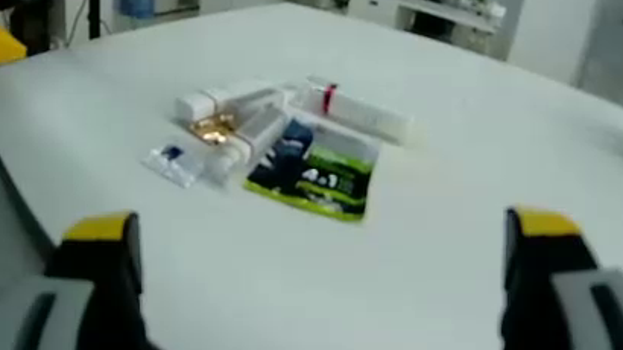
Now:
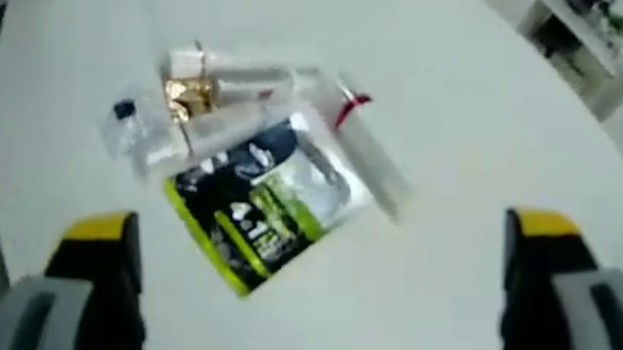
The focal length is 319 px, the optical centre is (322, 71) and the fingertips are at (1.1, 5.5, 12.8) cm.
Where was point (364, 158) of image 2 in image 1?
[356, 122]
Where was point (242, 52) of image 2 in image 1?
[232, 88]
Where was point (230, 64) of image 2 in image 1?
[234, 95]
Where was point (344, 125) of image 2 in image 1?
[330, 108]
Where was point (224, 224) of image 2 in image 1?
[308, 187]
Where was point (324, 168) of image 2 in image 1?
[337, 136]
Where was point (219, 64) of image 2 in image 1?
[226, 97]
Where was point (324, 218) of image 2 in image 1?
[364, 160]
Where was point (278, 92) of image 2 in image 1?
[276, 104]
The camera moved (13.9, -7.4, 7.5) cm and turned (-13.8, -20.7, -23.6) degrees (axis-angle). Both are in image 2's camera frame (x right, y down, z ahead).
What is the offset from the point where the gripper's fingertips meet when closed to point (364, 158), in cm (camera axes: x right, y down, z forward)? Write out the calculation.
Match in image 1: (356, 122)
Lens distortion: small
Without the rotation = (356, 122) rotated by (13.8, 20.7, 23.6) degrees = (468, 83)
Disparity in x = 468 - 364 = 104 px
Pixels from centre = 468 - 322 = 146 px
Depth = (focal length * move right - pixels from centre * move ahead) / disparity = (319 * 13.9 - 146 * 7.5) / 104 = (4434.1 - 1095) / 104 = 3339.1 / 104 = 32.1 cm
Right of the camera ~ 4.3 cm
Down from the camera ~ 9.0 cm
Offset = (right, down, depth) - fingertips = (4.3, 9.0, 32.1) - (1.1, 5.5, 12.8) = (3.2, 3.5, 19.3) cm
Between the fingers? no
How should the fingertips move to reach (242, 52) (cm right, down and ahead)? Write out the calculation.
Match in image 1: (232, 88)
Lens distortion: small
Without the rotation = (232, 88) rotated by (13.8, 20.7, 23.6) degrees = (363, -1)
Disparity in x = 363 - 242 = 121 px
Pixels from centre = 363 - 322 = 41 px
Depth = (focal length * move right - pixels from centre * move ahead) / disparity = (319 * 13.9 - 41 * 7.5) / 121 = (4434.1 - 307.5) / 121 = 4126.6 / 121 = 34.1 cm
Right of the camera ~ -8.8 cm
Down from the camera ~ -2.1 cm
Offset = (right, down, depth) - fingertips = (-8.8, -2.1, 34.1) - (1.1, 5.5, 12.8) = (-9.9, -7.6, 21.3) cm
Between the fingers? no
